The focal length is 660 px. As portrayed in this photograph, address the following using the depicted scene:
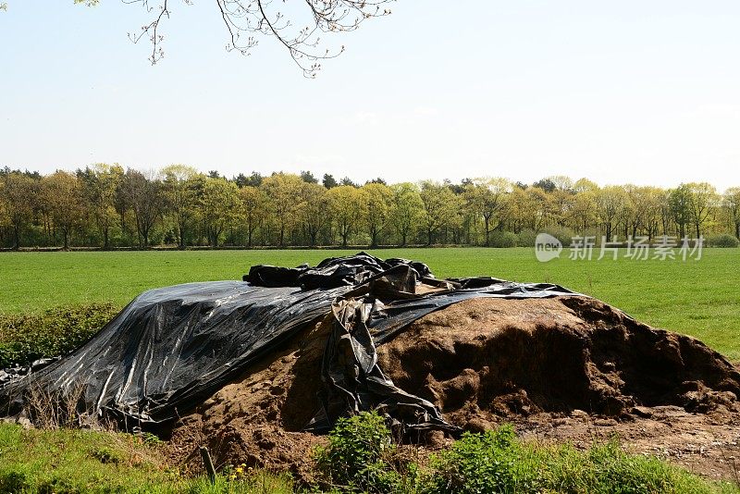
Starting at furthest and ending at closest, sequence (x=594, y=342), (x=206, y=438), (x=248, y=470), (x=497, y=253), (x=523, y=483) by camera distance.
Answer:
(x=497, y=253) > (x=594, y=342) > (x=206, y=438) > (x=248, y=470) > (x=523, y=483)

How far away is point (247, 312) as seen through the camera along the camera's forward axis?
1015cm

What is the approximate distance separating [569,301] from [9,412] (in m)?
8.64

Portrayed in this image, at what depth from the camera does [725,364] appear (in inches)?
369

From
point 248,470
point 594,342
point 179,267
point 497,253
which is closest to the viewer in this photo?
point 248,470

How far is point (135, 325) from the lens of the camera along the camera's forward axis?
10.9 meters

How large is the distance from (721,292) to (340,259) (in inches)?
848

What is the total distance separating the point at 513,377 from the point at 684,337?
2876 mm

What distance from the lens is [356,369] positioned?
8.10m

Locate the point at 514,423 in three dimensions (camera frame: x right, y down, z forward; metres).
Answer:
(1.78, 2.17, 8.08)

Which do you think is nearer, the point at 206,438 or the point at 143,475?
the point at 143,475

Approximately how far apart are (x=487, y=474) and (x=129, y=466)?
3.75 meters

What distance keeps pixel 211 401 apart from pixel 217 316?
5.88ft

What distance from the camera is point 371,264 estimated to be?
458 inches

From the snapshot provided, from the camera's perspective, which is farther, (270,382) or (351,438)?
(270,382)

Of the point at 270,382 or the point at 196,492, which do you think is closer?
the point at 196,492

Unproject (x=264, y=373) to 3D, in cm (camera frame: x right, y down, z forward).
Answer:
(-145, 173, 898)

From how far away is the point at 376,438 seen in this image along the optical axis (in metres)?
6.30

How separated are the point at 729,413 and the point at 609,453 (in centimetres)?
344

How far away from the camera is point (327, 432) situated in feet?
25.1

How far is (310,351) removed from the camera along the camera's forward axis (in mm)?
8898

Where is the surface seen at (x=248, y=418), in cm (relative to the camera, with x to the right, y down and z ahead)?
(-149, 211, 805)

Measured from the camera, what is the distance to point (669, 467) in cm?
555
